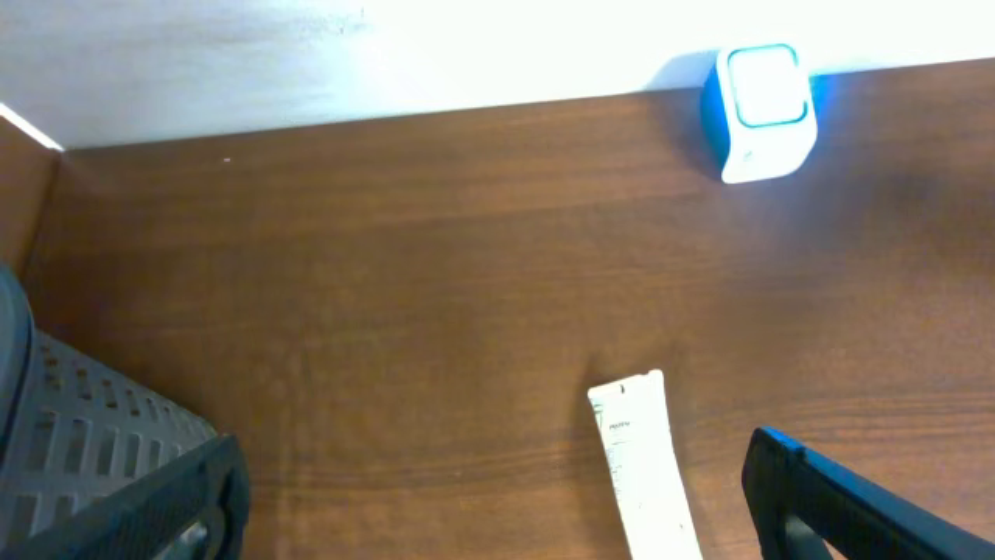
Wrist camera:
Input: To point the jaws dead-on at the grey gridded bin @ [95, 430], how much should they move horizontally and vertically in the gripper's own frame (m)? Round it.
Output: To line the gripper up with the grey gridded bin @ [95, 430] in its own frame, it should move 0.23 m to the left and 0.13 m down.
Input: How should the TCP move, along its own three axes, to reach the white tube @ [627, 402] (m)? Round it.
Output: In the end effector's own frame, reaching the white tube @ [627, 402] takes a move of 0.11 m to the right, 0.22 m down and 0.28 m forward.
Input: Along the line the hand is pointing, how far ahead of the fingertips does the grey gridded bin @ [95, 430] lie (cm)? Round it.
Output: To be level with the grey gridded bin @ [95, 430], the gripper must still advance 14 cm.
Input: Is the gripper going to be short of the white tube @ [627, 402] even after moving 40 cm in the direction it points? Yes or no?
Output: No.
